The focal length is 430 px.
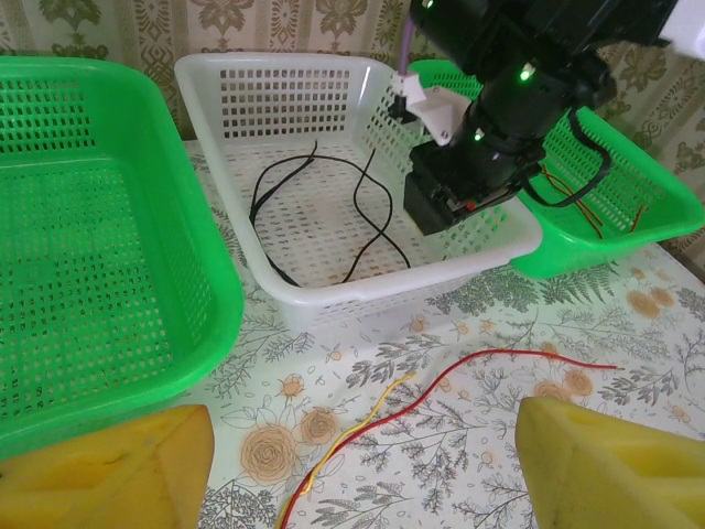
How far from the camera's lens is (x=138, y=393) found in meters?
0.22

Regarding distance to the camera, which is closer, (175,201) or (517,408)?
(175,201)

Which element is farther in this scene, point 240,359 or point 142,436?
point 240,359

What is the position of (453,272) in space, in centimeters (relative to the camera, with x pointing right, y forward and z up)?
(7.3, 32.5, -0.6)

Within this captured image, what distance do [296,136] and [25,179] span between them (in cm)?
30.0

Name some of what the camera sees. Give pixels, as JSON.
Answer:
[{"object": "red cable", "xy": [486, 353]}, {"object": "yellow cable", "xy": [354, 429]}]

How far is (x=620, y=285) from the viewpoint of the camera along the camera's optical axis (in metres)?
0.53

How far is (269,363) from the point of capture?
1.171 ft

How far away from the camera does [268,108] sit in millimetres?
526

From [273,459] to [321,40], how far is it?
474mm

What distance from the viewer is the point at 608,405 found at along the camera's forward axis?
1.329ft

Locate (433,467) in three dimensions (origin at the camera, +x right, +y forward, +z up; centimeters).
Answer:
(6.0, 32.9, -15.6)

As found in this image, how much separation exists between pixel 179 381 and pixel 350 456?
0.15m

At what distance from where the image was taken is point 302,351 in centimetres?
37.2

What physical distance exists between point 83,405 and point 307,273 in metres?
0.24

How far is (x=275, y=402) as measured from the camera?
1.103 feet

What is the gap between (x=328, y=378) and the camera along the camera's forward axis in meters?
0.36
